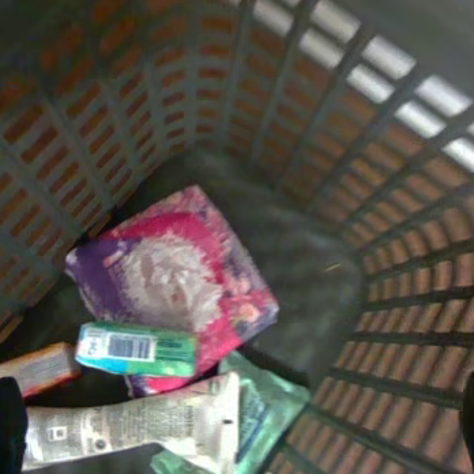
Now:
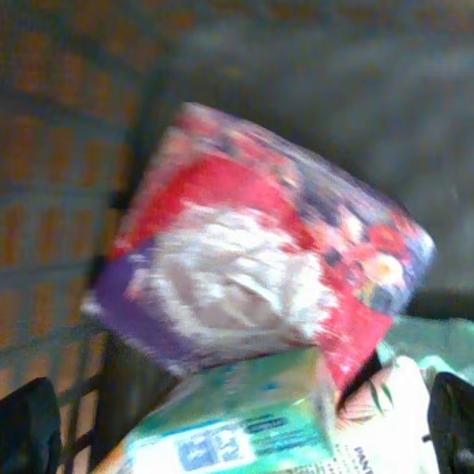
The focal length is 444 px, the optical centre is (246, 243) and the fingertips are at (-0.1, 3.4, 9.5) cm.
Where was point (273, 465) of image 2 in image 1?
[159, 368]
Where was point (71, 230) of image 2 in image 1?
[91, 210]
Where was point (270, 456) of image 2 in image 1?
[162, 362]
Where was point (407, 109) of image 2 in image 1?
[290, 252]
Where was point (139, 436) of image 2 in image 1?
[93, 326]
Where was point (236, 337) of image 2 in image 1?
[159, 309]
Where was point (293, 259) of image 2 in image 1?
[208, 285]
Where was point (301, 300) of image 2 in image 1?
[202, 307]
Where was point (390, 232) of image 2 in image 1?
[261, 296]
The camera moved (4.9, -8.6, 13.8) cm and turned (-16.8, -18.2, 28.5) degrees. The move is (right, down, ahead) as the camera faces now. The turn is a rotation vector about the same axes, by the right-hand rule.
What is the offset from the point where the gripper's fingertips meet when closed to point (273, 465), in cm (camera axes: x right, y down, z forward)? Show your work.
Same point in image 1: (159, 368)
Lens distortion: small
With the camera's turn undone = (159, 368) rotated by (16.8, 18.2, -28.5) degrees = (334, 230)
Parallax in y = 230 − 465 = -235 px
Pixels from centre = 230 − 243 = -13 px
Depth = (focal length × move down − pixels from centre × move ahead) ÷ parallax = (444 × (-8.6) − (-13) × 13.8) ÷ (-235) = (-3818.4 − (-179.4)) ÷ (-235) = -3639 ÷ (-235) = 15.5 cm
Right of the camera = (x − centre x) × depth ÷ focal length = (273 − 246) × 15.5 ÷ 444 = 0.9 cm
Down from the camera = (y − centre y) × depth ÷ focal length = (465 − 243) × 15.5 ÷ 444 = 7.8 cm
From the fingertips = (right, down, depth) − fingertips = (0.9, 7.8, 15.5) − (-0.1, 3.4, 9.5) = (1.0, 4.4, 6.0) cm
Between the fingers? no
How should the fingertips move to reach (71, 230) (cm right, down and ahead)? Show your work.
Same point in image 1: (91, 210)
Lens distortion: small
With the camera's turn undone = (91, 210) rotated by (16.8, 18.2, -28.5) degrees = (201, 128)
Parallax in x = 201 − 71 = 130 px
Pixels from centre = 201 − 246 = -45 px
Depth = (focal length × move right − pixels from centre × move ahead) ÷ parallax = (444 × 4.9 − (-45) × 13.8) ÷ 130 = (2175.6 − (-621)) ÷ 130 = 2796.6 ÷ 130 = 21.5 cm
Right of the camera = (x − centre x) × depth ÷ focal length = (71 − 246) × 21.5 ÷ 444 = -8.5 cm
Down from the camera = (y − centre y) × depth ÷ focal length = (230 − 243) × 21.5 ÷ 444 = -0.6 cm
From the fingertips = (right, down, depth) − fingertips = (-8.5, -0.6, 21.5) − (-0.1, 3.4, 9.5) = (-8.4, -4.0, 12.0) cm
Between the fingers? no
